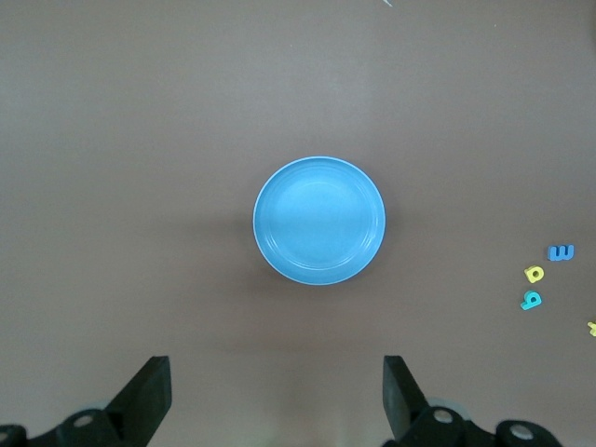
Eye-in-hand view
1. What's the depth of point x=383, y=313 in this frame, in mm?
597
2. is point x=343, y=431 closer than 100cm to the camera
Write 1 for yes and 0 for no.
1
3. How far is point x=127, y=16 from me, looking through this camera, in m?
0.499
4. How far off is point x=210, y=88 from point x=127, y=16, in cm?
14.8
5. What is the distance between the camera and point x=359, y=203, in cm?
55.1
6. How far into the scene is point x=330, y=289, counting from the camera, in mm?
588
